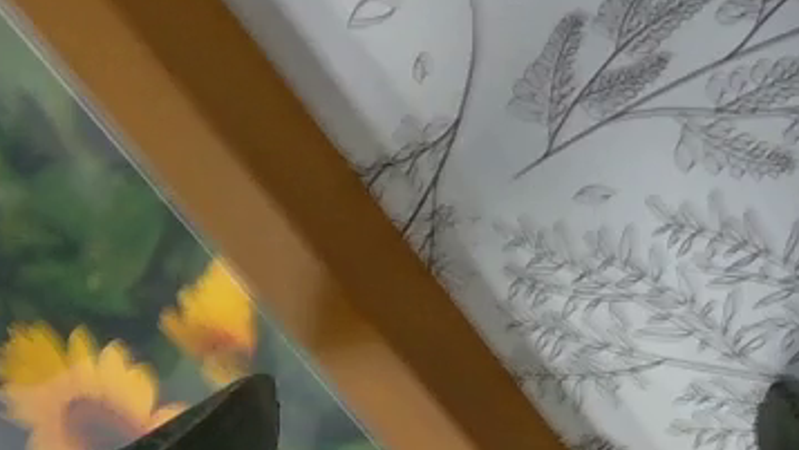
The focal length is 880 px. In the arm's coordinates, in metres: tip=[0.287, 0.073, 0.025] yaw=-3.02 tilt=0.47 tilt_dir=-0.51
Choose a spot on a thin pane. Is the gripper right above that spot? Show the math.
Thin pane: at (25, 310)
Spot straight below the gripper: (552, 342)
Gap right in the picture ≈ -0.127 m
Gap up in the picture ≈ -0.019 m, after correcting for the viewing angle (in raw pixels, the point is above the landing spot)
Picture right, in the arm's axes = (cos(yaw), sin(yaw)) = (cos(-3.02), sin(-3.02)) = (-0.993, -0.121)
Picture up, in the arm's axes = (-sin(yaw), cos(yaw)) = (0.121, -0.993)
Move = gap right × picture right + gap up × picture up = -0.127 × (-0.993, -0.121) + (-0.019) × (0.121, -0.993) = (0.124, 0.034) m
Target = tip + move = (0.287, 0.073) + (0.124, 0.034) = (0.411, 0.107) m
Distance to move = √(0.124² + 0.034²) = 0.129 m
Lined up (within 0.02 m)? 0.129 ≥ 0.02, so no
